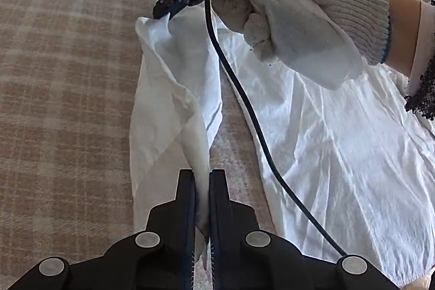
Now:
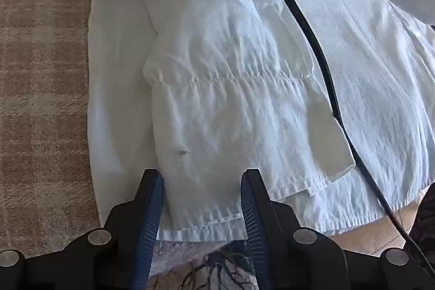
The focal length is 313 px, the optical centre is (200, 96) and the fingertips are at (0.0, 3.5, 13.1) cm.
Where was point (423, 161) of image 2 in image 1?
[434, 247]
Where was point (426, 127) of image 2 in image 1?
out of view
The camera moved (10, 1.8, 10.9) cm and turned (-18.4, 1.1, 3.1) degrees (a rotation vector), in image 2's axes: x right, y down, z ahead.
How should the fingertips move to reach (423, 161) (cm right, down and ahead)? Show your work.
Match in image 1: (434, 247)
Lens distortion: too large to triangulate
Depth by eye ≈ 20.4 cm
Right of the camera ≈ 18.3 cm
Down from the camera ≈ 5.3 cm
From the fingertips = (right, down, depth) - fingertips = (18.3, 5.3, 20.4) - (0.0, 3.5, 13.1) = (18.3, 1.8, 7.3) cm
Would the fingertips close on that exact spot? no
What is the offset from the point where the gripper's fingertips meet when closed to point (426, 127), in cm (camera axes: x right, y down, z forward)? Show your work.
Match in image 1: out of view, so can't triangulate
Depth by eye ≈ 22.1 cm
Right of the camera ≈ 19.9 cm
Down from the camera ≈ 2.7 cm
From the fingertips = (right, down, depth) - fingertips = (19.9, 2.7, 22.1) - (0.0, 3.5, 13.1) = (19.9, -0.8, 9.0) cm
Would the fingertips close on that exact spot? no
